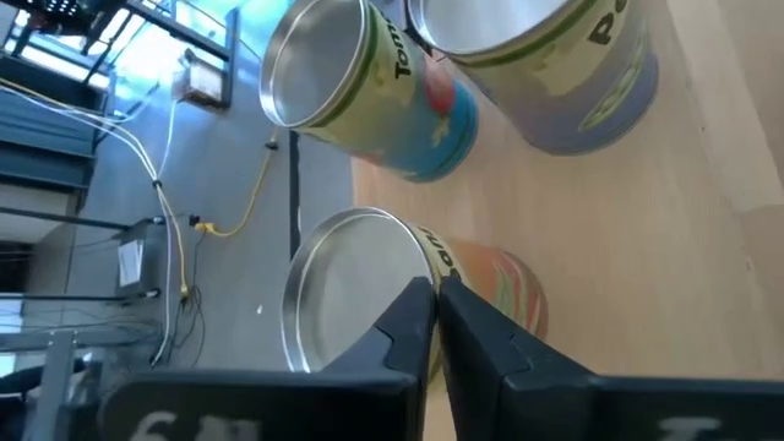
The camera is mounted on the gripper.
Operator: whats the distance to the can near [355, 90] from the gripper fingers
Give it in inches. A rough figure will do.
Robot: 3 inches.
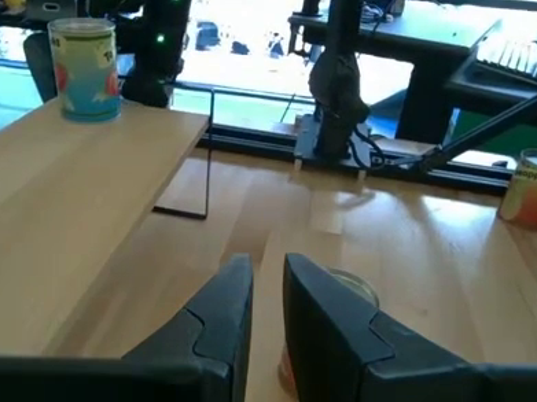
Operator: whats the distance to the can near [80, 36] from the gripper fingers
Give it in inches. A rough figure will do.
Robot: 16 inches.
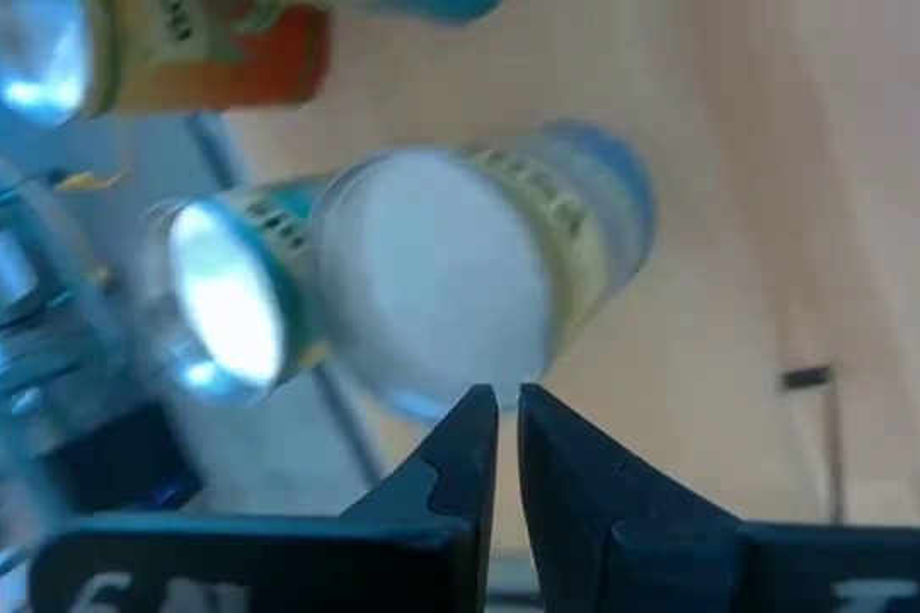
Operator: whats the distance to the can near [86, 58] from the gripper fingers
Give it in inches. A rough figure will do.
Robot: 6 inches.
